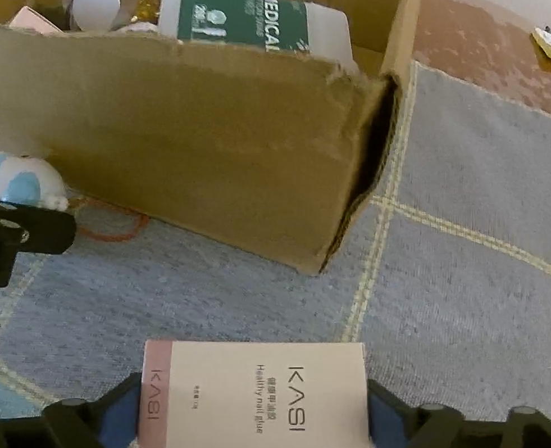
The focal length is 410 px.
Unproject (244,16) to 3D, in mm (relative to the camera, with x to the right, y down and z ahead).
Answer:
(-12, -87, 159)

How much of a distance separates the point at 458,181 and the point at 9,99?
0.763 ft

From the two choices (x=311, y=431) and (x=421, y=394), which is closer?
(x=311, y=431)

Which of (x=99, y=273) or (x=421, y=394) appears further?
(x=99, y=273)

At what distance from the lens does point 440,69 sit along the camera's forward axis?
30.4cm

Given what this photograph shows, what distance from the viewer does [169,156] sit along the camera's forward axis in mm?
149

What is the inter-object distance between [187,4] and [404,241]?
0.479ft

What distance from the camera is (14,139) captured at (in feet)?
0.57

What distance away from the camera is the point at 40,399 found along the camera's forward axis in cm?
13.9

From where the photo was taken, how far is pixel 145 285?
0.570 feet

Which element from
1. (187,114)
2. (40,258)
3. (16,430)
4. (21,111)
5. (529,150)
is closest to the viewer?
(16,430)

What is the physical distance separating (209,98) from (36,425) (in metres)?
0.10

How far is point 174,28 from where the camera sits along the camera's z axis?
0.492 feet

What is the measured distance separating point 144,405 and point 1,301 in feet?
0.35

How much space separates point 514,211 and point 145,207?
20.2 centimetres

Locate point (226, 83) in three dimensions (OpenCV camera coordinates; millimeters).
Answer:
(-13, -40, 114)

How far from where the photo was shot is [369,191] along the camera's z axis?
0.14 meters

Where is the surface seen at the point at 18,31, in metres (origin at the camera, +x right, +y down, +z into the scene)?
(-0.085, -0.070, 0.112)

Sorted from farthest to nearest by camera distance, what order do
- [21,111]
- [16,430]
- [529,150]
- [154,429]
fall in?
1. [529,150]
2. [21,111]
3. [154,429]
4. [16,430]

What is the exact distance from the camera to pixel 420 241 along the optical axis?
198mm

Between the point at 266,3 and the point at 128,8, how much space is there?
118 millimetres

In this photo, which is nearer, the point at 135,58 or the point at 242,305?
the point at 135,58

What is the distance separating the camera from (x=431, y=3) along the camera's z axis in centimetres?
39.9
